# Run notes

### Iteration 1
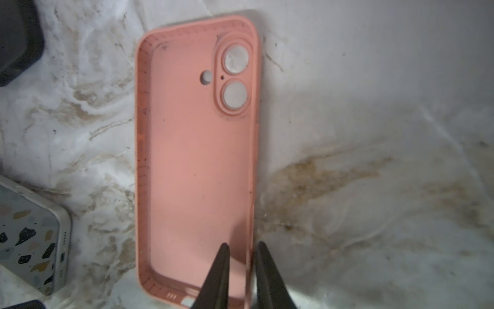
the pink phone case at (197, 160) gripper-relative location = left: 2.6 cm, up: 3.8 cm, forward: 2.8 cm

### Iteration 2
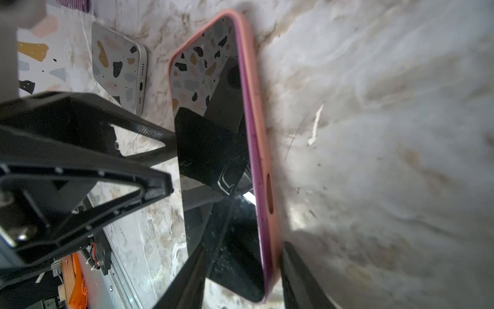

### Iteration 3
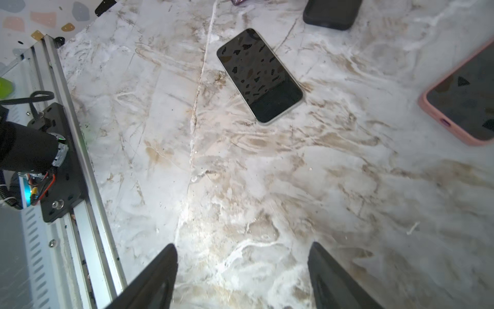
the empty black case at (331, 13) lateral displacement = right: 13.2 cm

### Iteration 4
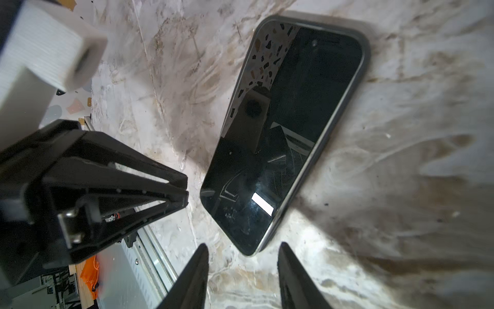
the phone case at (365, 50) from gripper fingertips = 11.7 cm
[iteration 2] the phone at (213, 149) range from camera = 10.5 cm
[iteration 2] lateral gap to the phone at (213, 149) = left: 1.7 cm
